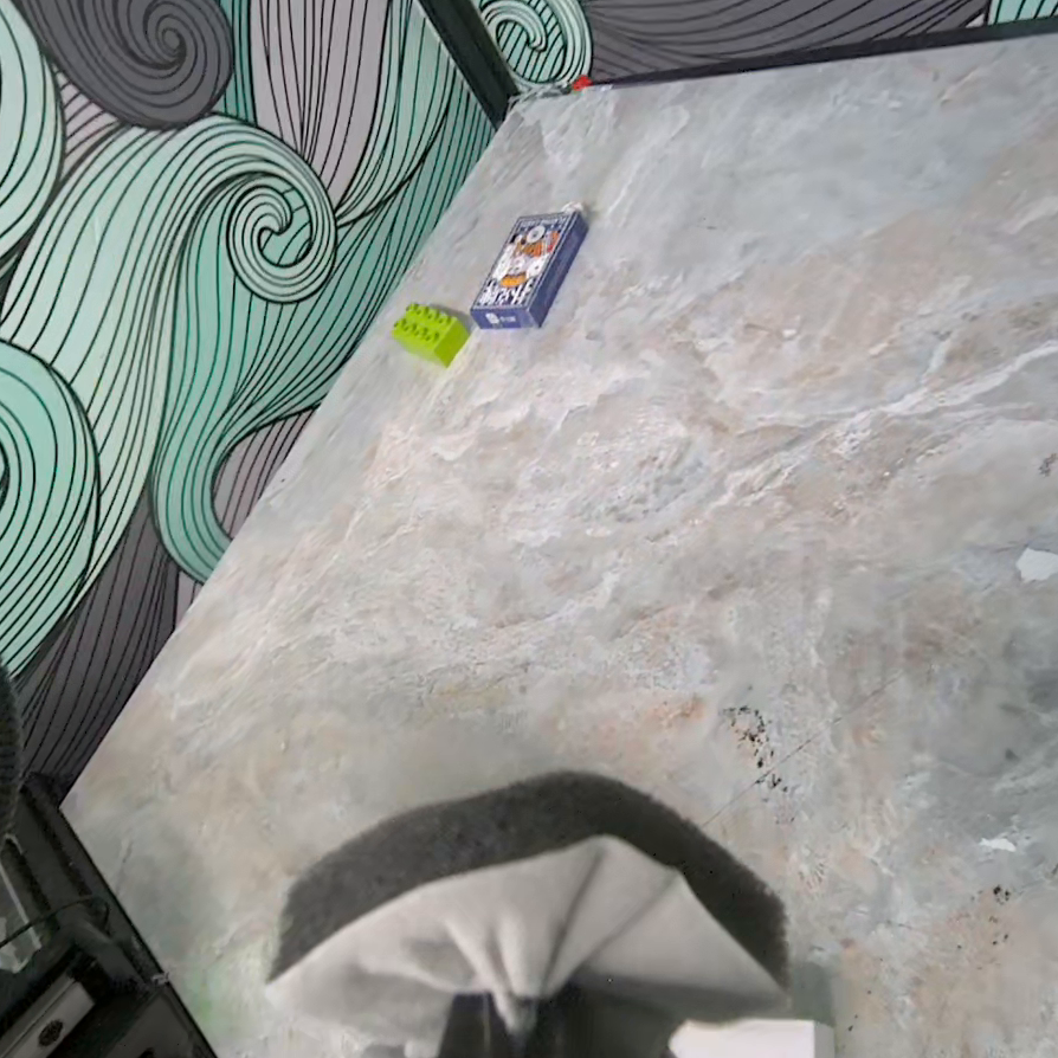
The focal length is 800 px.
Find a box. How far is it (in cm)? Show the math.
Position in the image: (542, 247)
Edges: (500, 327), (563, 210)
Span in pixels = sqrt((563 - 500)^2 + (327 - 210)^2) = 133 px
Physical span: about 9.9 cm
Depth = focal length * physical span / span in pixels = 800 * 9.9 / 133 = 59.5 cm
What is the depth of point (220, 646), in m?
0.60
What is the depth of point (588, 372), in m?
0.54
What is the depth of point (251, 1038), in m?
0.42
